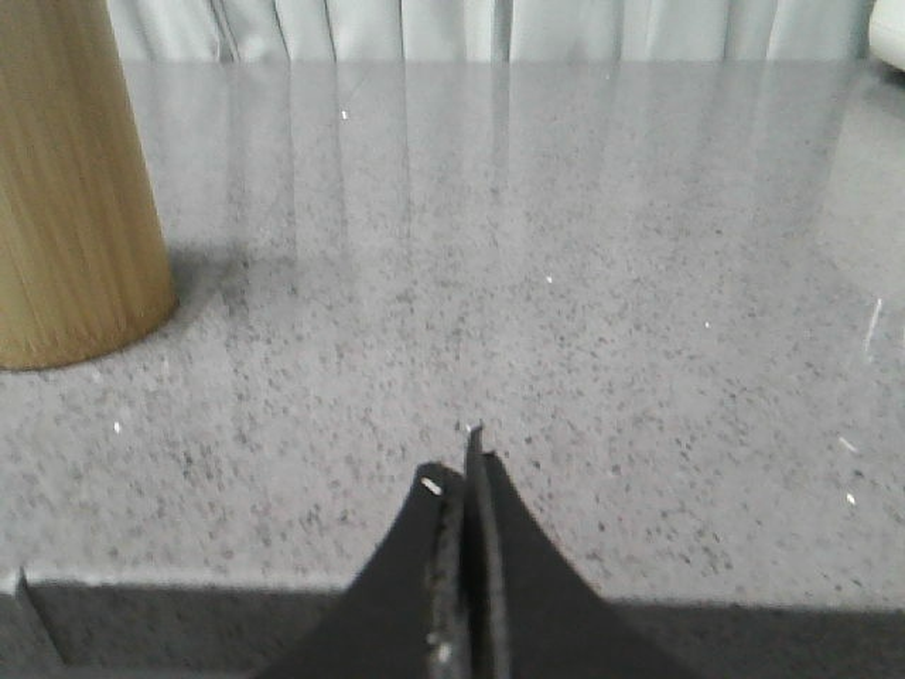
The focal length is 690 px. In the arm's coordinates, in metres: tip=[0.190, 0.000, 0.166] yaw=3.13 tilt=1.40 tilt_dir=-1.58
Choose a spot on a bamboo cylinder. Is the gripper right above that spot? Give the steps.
Bamboo cylinder: at (86, 282)
Going straight down, the gripper lands: below the picture
Gap right in the picture ≈ -0.133 m
Gap up in the picture ≈ 0.137 m
Picture right, in the arm's axes = (cos(yaw), sin(yaw)) = (cos(3.13), sin(3.13)) = (-1.000, 0.012)
Picture up, in the arm's axes = (-sin(yaw), cos(yaw)) = (-0.012, -1.000)
Move = gap right × picture right + gap up × picture up = -0.133 × (-1.000, 0.012) + 0.137 × (-0.012, -1.000) = (0.131, -0.139) m
New position = tip + move = (0.190, 0.000) + (0.131, -0.139) = (0.321, -0.139) m
Length of the move = √(0.131² + (-0.139)²) = 0.191 m
Lined up (within 0.02 m)? 0.191 ≥ 0.02, so no
